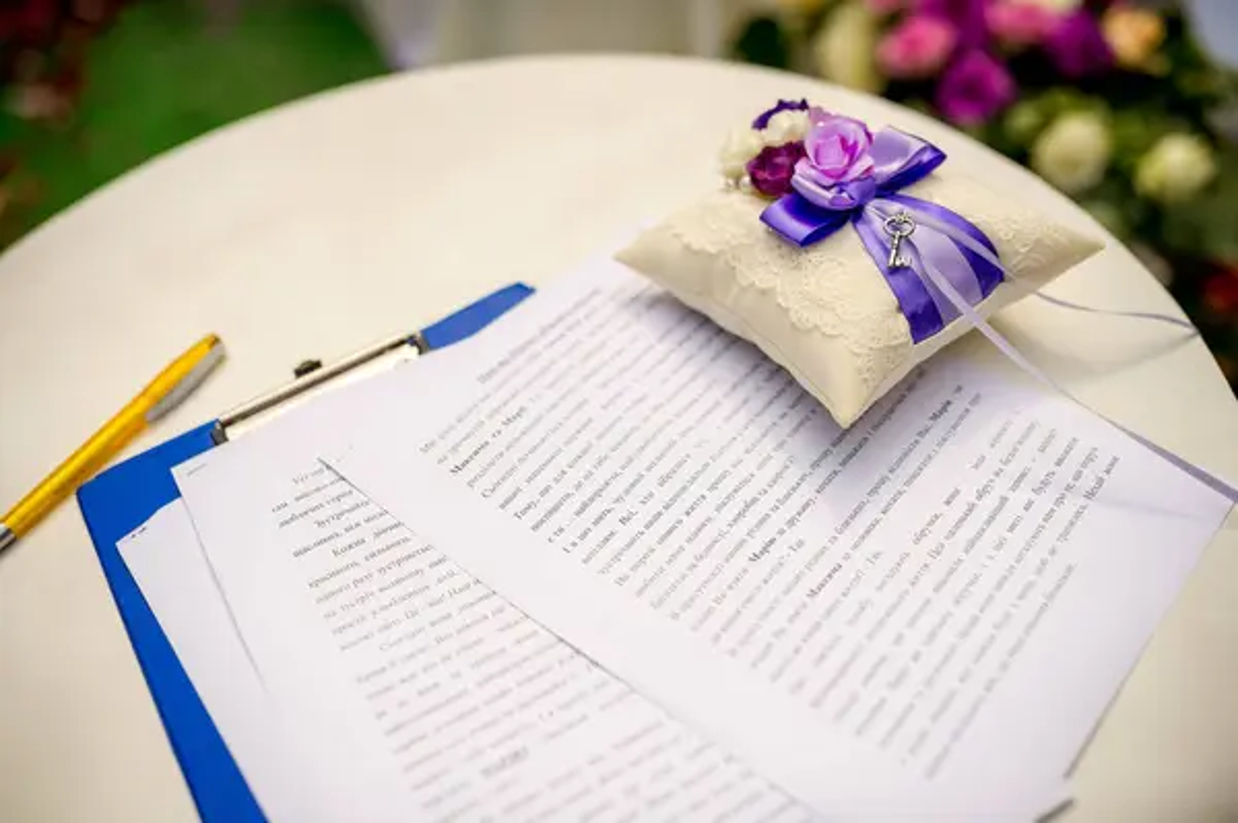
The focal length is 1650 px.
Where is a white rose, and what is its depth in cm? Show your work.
Position in the image: (1073, 151)
Endpoints: (1049, 180), (1102, 118)
Span in pixels = √((1102 - 1049)² + (180 - 118)²) = 82 px
Real span ≈ 4.8 cm
Distance = focal length × real span / span in pixels = 1650 × 4.8 / 82 = 96.6 cm
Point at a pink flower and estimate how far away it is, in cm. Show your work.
Position in the image: (917, 48)
Endpoints: (877, 64), (954, 29)
Span in pixels = √((954 - 877)² + (64 - 29)²) = 85 px
Real span ≈ 5.2 cm
Distance = focal length × real span / span in pixels = 1650 × 5.2 / 85 = 100.9 cm
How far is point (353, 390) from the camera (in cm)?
67.6
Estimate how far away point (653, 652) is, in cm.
58.5
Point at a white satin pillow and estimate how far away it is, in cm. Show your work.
Position in the image: (836, 285)
Endpoints: (622, 260), (1100, 248)
Span in pixels = √((1100 - 622)² + (260 - 248)²) = 478 px
Real span ≈ 18.7 cm
Distance = focal length × real span / span in pixels = 1650 × 18.7 / 478 = 64.6 cm
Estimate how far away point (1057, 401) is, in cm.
65.2
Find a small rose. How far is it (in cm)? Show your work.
Position in the image: (836, 161)
Endpoints: (834, 207), (836, 114)
Span in pixels = √((836 - 834)² + (207 - 114)²) = 93 px
Real span ≈ 3.6 cm
Distance = focal length × real span / span in pixels = 1650 × 3.6 / 93 = 63.9 cm
